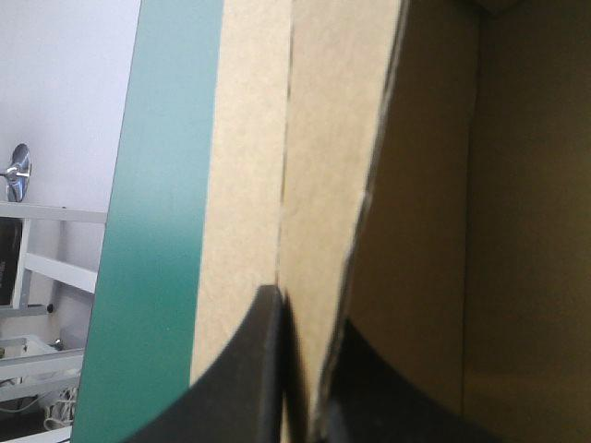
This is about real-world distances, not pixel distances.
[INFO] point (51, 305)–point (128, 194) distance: 60.3in
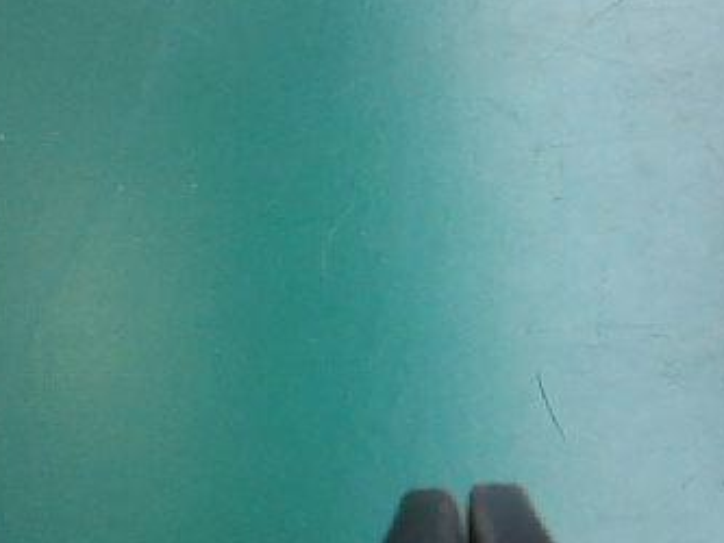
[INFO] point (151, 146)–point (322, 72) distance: 2.2in
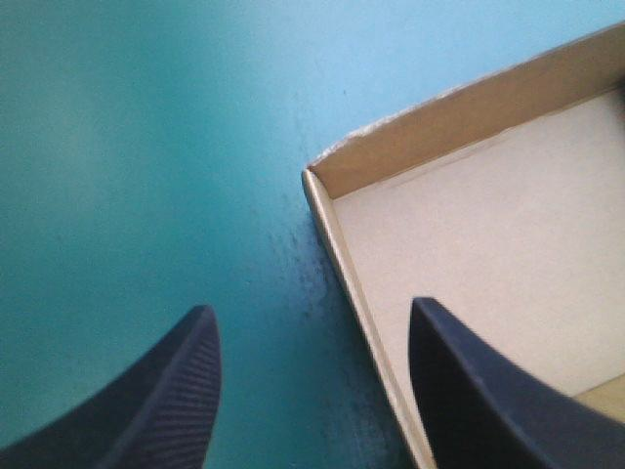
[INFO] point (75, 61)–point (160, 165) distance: 4.2in
